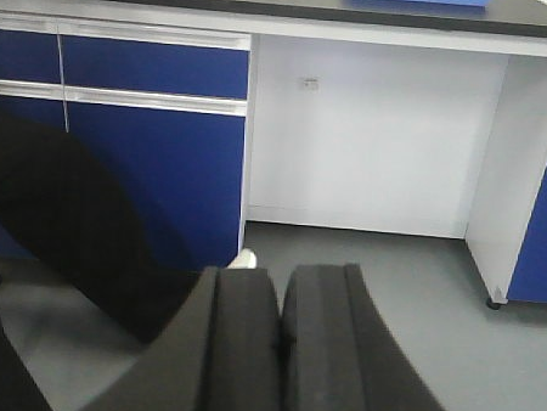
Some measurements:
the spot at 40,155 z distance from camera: 1.07 m
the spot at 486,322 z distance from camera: 1.52 m
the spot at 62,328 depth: 1.39 m
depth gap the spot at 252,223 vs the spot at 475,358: 0.41 m
